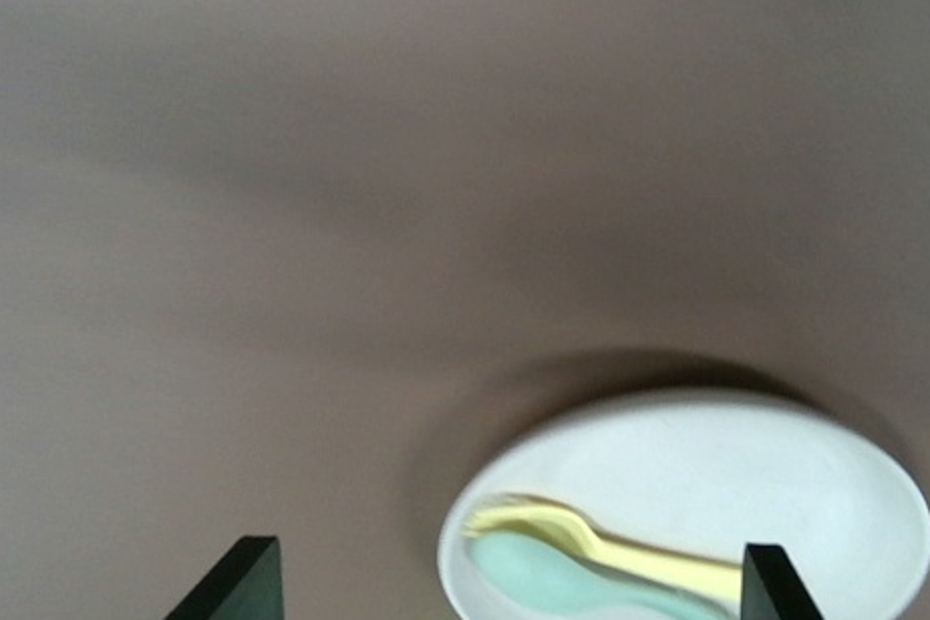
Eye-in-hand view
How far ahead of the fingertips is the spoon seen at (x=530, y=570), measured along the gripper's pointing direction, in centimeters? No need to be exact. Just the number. 16
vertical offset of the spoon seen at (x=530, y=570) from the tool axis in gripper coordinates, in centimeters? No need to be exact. 7 down
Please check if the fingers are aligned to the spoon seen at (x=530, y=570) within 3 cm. Nope.
